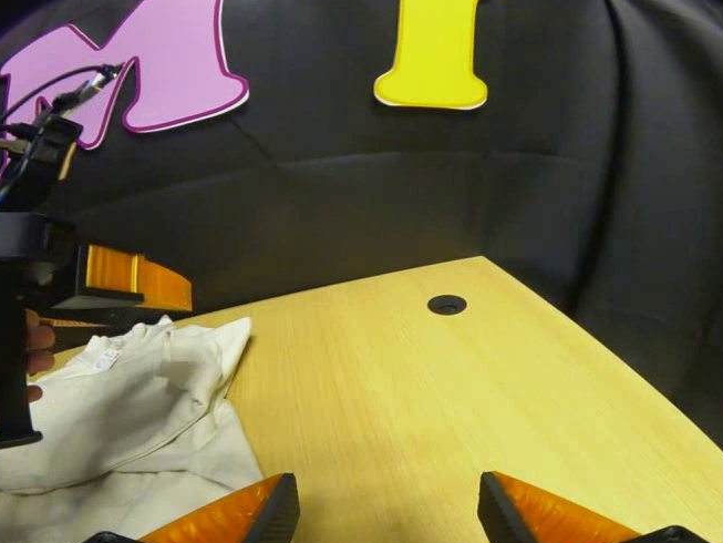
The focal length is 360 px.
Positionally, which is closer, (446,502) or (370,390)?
(446,502)

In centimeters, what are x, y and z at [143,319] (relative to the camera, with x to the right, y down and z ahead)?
(-36.7, 7.4, 51.0)

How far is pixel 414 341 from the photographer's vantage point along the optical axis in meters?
0.39

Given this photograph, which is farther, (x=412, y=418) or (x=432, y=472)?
(x=412, y=418)

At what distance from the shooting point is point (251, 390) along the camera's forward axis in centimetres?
34.7

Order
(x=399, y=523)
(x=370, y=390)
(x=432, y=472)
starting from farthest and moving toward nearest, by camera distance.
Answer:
(x=370, y=390), (x=432, y=472), (x=399, y=523)

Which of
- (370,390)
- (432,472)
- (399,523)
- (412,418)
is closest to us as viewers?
(399,523)

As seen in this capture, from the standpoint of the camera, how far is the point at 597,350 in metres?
0.32

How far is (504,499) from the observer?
0.10m

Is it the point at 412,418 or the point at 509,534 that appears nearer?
the point at 509,534

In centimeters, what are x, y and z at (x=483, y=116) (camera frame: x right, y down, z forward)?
(16.6, -26.0, 44.7)

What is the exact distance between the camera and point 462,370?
33.2cm

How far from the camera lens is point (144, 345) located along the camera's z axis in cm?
44.3

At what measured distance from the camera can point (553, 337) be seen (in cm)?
35.9

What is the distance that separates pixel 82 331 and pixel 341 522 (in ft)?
1.90

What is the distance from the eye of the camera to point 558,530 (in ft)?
0.22

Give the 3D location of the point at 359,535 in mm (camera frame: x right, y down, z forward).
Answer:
(-5, 204, 180)

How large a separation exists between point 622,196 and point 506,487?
0.58 metres

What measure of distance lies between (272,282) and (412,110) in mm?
346

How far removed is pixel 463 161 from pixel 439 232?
135 millimetres

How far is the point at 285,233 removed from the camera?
488mm

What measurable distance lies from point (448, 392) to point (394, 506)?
0.448ft

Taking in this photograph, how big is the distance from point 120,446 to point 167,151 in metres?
0.38
